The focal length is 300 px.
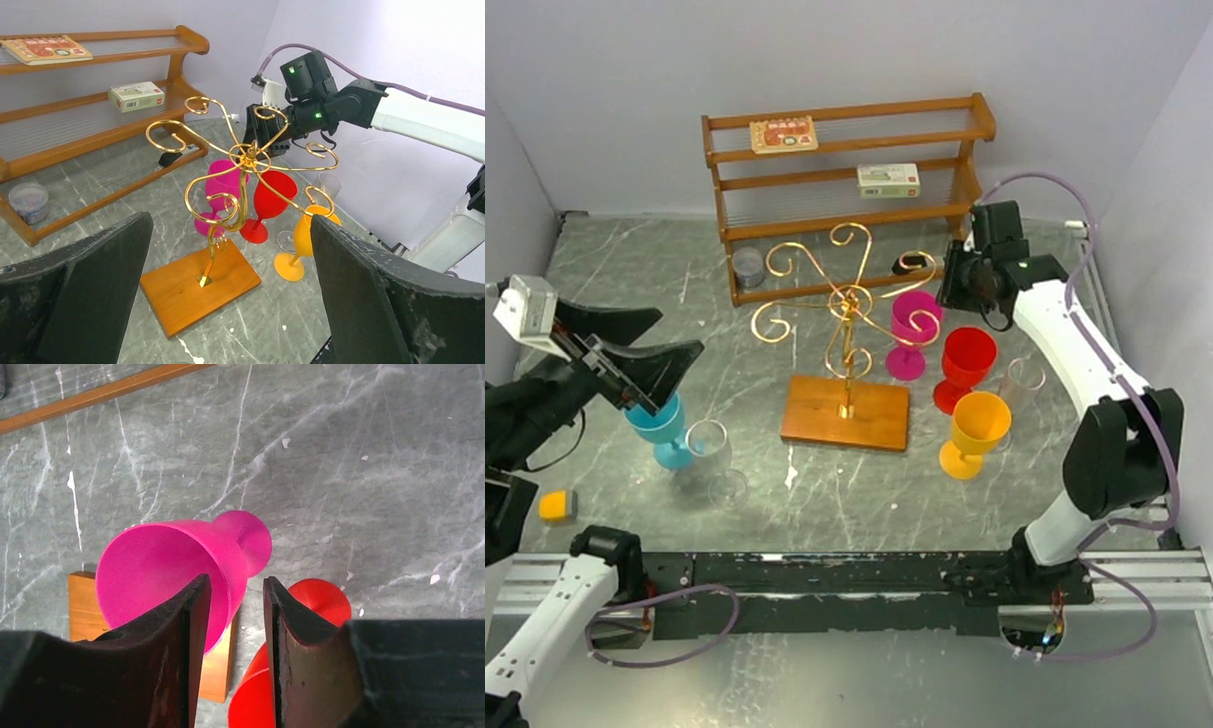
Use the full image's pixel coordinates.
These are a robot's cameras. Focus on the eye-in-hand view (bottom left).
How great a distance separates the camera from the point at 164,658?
0.222 feet

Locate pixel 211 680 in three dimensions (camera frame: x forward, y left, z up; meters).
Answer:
(0.336, 0.042, -0.155)

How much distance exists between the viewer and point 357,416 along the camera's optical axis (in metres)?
0.27

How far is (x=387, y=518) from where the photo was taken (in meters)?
0.28

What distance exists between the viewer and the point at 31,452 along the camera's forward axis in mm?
365

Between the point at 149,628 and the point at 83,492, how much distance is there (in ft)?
1.10

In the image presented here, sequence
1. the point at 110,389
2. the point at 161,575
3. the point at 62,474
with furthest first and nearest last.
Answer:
the point at 62,474 → the point at 110,389 → the point at 161,575

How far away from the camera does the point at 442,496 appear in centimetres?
26.8

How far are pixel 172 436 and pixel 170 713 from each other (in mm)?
297

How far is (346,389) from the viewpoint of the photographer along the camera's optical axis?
0.892 ft

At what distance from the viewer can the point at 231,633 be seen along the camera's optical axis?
0.33 metres

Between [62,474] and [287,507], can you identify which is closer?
[287,507]

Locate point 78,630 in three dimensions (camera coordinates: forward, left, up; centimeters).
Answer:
(37.1, 21.3, -10.9)

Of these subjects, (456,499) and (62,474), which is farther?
(62,474)

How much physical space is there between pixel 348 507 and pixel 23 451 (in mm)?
395

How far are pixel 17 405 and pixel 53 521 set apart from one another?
0.470 ft

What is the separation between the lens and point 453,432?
0.26 meters
